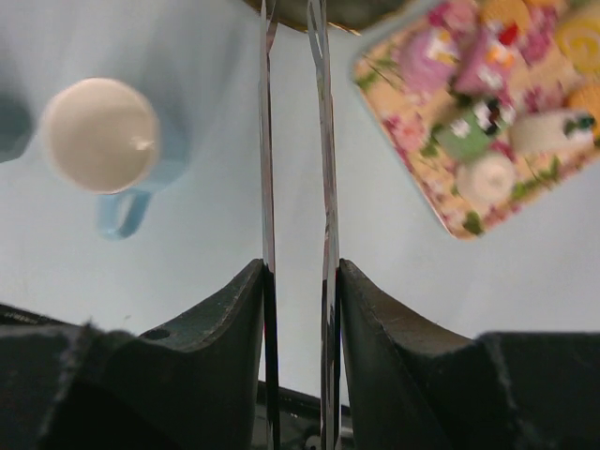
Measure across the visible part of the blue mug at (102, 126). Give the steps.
Real span ≈ 11.6 cm
Edges: (74, 84), (151, 198)
Span in pixels = sqrt((151 - 74)^2 + (198 - 84)^2) = 138 px
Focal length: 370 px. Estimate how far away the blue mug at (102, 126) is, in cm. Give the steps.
Depth = focal length * real span / span in pixels = 370 * 11.6 / 138 = 31.1 cm
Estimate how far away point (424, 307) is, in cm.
38.8
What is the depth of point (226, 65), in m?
0.37
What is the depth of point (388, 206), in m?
0.38
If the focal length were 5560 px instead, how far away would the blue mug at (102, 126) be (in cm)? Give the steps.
Depth = focal length * real span / span in pixels = 5560 * 11.6 / 138 = 467.4 cm
